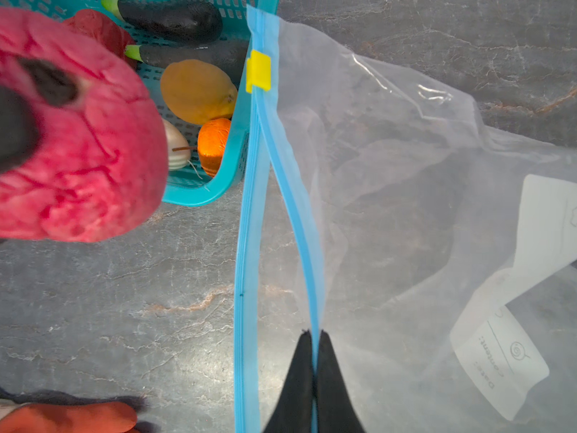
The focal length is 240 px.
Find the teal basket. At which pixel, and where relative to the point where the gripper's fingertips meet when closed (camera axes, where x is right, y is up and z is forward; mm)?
(195,193), offset (-79, 64, 98)

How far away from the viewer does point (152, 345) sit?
11.76 inches

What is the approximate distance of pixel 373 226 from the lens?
270mm

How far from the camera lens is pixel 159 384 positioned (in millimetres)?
293

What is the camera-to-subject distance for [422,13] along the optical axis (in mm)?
284

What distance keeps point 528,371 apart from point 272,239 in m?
0.295

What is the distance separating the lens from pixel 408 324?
0.831 feet

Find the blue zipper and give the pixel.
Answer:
(311, 263)

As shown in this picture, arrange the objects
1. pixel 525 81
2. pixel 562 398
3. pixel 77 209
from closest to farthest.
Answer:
pixel 77 209 < pixel 562 398 < pixel 525 81

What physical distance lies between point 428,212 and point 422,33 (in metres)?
0.211

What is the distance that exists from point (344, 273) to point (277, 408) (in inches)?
8.61

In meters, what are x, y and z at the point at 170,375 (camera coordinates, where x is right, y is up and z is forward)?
(-0.129, -0.165, 0.292)

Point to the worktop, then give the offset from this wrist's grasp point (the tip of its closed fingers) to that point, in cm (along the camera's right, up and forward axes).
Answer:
(112, 300), offset (-21.4, -4.5, 21.7)

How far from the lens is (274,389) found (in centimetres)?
27.1

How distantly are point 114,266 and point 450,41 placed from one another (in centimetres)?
48.4

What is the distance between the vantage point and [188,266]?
0.301m

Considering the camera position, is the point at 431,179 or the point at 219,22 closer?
the point at 431,179

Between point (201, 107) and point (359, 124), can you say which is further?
point (359, 124)

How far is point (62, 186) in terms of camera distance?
7.4cm

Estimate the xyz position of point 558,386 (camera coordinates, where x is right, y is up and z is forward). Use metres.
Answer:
(0.273, -0.162, 0.224)
